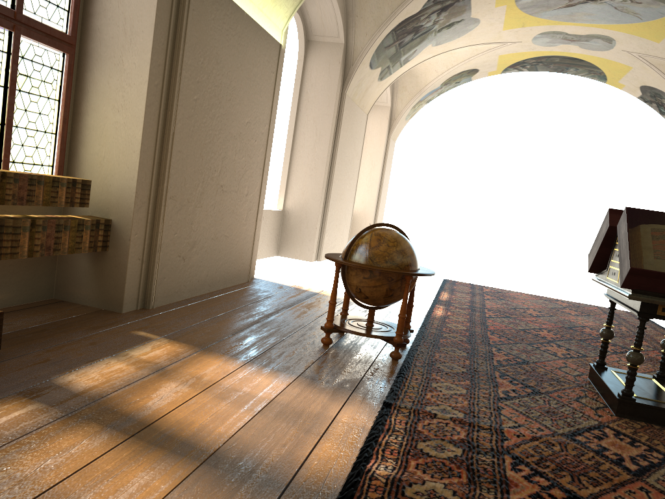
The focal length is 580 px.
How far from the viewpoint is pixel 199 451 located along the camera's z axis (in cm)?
351

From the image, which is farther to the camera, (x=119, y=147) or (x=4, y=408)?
(x=119, y=147)

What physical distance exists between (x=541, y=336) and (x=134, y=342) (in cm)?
611

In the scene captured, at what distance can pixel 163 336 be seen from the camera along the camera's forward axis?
5.84 m

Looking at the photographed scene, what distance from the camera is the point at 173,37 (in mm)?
6535

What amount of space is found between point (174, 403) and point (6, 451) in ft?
3.92

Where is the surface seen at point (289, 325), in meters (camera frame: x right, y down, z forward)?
(-0.53, 0.80, 7.11)

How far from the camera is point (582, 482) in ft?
12.5

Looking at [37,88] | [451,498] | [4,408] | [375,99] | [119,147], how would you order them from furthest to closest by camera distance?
[375,99], [119,147], [37,88], [4,408], [451,498]

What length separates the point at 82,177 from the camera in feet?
21.3

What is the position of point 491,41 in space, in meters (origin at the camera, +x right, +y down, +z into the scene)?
(4.91, -6.78, 17.82)

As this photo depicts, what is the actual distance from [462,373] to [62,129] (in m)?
5.03

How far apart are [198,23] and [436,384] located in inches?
195

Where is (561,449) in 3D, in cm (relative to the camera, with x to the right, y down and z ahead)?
(173, 142, 435)

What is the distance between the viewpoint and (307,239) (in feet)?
46.3

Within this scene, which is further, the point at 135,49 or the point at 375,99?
the point at 375,99

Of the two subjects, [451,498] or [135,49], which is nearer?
[451,498]

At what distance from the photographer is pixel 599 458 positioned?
4292mm

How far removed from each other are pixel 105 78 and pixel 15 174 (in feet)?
6.06

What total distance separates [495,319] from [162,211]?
227 inches

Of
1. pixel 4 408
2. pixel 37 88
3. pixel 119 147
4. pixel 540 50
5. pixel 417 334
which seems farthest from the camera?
pixel 540 50

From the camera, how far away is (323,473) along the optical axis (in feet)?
11.3

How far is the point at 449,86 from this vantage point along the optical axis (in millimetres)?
21980
